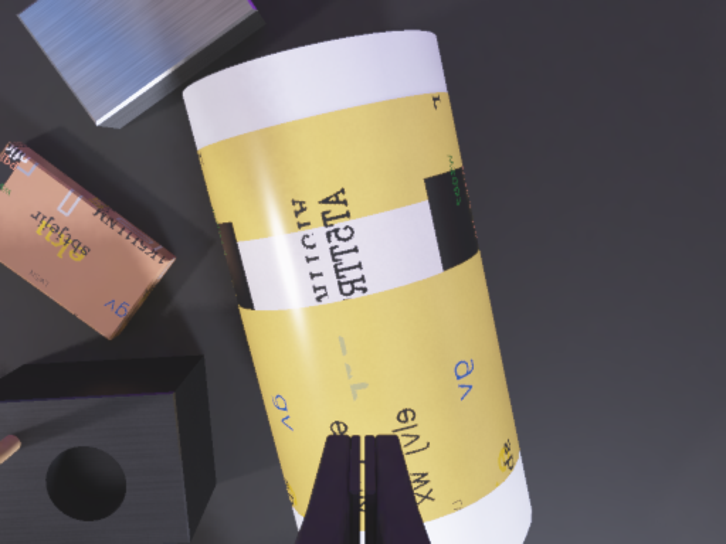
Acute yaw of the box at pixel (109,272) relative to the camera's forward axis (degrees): 51
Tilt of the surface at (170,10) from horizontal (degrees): 0
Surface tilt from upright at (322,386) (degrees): 66
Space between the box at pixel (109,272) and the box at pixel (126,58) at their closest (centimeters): 2
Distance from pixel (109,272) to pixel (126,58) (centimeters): 7
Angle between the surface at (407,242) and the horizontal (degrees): 24
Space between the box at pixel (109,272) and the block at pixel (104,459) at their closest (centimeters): 1
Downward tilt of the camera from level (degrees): 80
